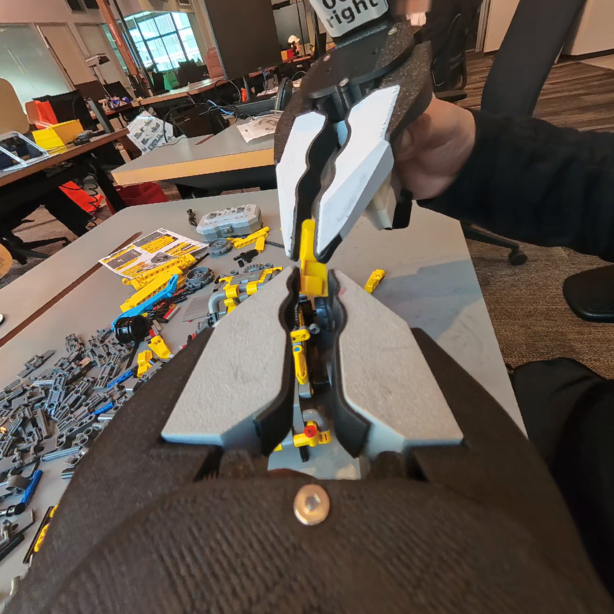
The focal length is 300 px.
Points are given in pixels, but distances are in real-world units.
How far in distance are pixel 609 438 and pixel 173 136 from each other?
12.022 ft

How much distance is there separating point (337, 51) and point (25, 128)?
2170mm

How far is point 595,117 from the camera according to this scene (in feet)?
7.676

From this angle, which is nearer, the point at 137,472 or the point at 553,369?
the point at 137,472

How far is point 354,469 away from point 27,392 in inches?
13.34

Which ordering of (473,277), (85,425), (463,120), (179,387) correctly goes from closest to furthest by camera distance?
1. (179,387)
2. (463,120)
3. (85,425)
4. (473,277)

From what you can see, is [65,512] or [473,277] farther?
[473,277]

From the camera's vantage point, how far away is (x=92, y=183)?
10.255 feet

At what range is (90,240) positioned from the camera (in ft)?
2.085

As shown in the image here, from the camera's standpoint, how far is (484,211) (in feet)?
0.819

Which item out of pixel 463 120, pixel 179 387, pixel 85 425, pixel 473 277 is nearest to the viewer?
pixel 179 387

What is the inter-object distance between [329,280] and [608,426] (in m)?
0.260

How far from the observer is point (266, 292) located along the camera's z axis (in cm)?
11.2

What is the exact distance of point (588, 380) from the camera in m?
0.300

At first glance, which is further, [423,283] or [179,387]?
[423,283]

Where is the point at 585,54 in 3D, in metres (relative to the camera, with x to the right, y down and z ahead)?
(3.906, -3.542, 3.899)

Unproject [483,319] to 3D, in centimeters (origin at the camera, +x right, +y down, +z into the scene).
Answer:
(16.3, 1.1, 26.7)

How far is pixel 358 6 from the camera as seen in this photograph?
0.167 meters

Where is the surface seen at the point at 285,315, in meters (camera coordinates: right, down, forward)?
(-0.007, 0.003, 0.102)

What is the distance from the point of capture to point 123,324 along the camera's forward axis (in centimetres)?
32.8

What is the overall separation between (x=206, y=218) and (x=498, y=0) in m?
6.913

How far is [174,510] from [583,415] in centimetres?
33.8

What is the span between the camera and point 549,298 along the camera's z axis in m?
1.110
